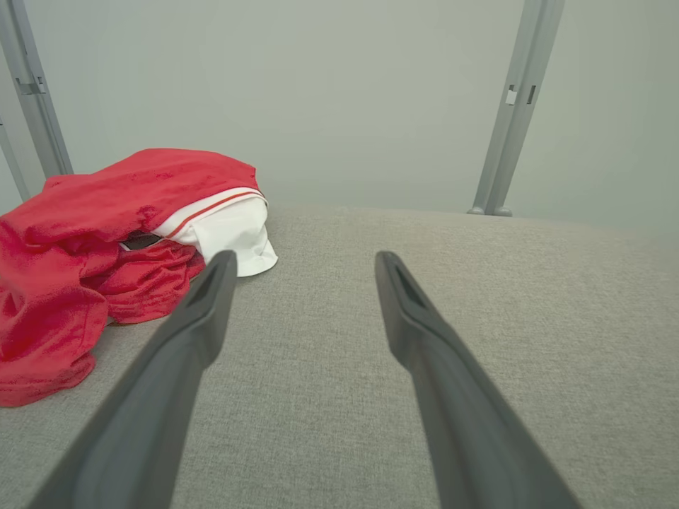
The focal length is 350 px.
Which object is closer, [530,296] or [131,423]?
[131,423]

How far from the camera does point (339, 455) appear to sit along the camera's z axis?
192 millimetres

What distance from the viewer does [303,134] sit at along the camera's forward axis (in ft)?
2.29

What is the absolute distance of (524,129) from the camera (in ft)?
2.39

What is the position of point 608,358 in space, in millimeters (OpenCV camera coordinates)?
(186, 72, 260)

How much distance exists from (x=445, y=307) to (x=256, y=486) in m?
0.19

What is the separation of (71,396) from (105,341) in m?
0.05

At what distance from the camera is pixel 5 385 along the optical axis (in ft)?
0.60

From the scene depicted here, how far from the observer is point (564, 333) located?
10.95 inches

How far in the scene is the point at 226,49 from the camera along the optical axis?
23.18 inches

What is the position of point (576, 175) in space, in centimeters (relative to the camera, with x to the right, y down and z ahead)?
(51.0, -17.1, 79.6)

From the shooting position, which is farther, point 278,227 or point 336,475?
point 278,227

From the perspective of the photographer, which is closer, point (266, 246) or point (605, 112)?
point (266, 246)

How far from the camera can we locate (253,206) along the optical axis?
12.79 inches

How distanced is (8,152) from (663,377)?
0.98 metres

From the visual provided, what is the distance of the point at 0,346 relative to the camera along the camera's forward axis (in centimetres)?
19.3

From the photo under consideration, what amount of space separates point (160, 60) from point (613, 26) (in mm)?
807

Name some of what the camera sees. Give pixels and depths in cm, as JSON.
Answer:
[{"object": "garment", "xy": [76, 268], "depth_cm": 21.9}]
